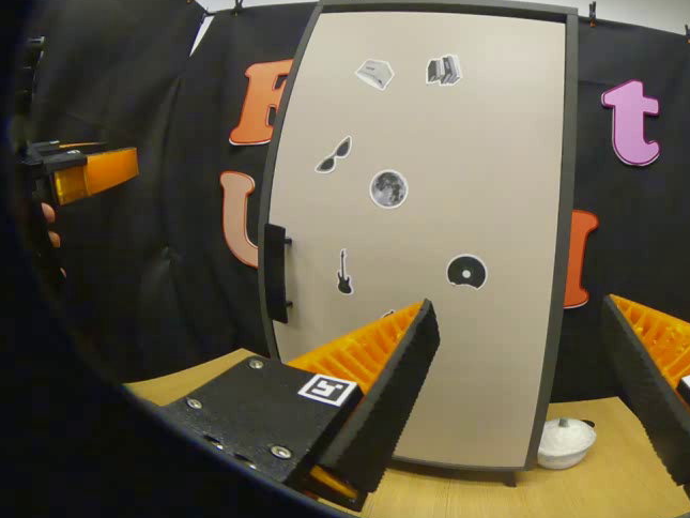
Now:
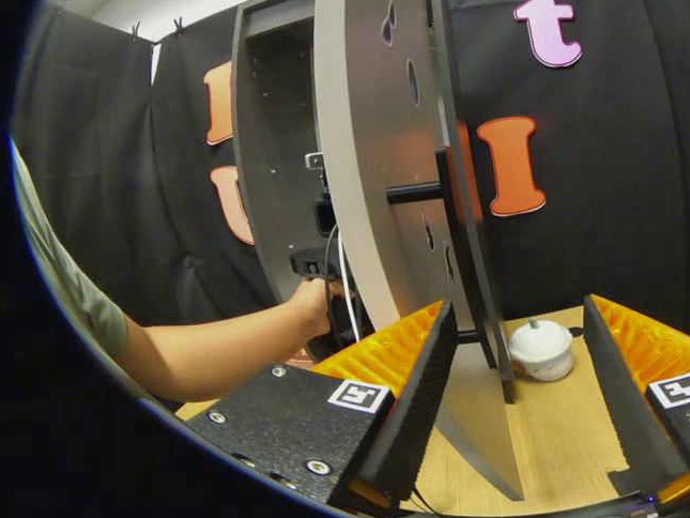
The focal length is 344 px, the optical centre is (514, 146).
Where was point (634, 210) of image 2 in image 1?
hidden
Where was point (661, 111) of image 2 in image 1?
out of view
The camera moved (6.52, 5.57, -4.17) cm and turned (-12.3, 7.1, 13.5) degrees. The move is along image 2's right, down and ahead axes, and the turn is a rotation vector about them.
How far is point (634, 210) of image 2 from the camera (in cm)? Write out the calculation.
In image 1: hidden, so can't triangulate
Depth by eye ≈ 95.1 cm
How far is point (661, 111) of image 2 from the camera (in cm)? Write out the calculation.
In image 1: out of view, so can't triangulate
Depth by eye ≈ 98.5 cm
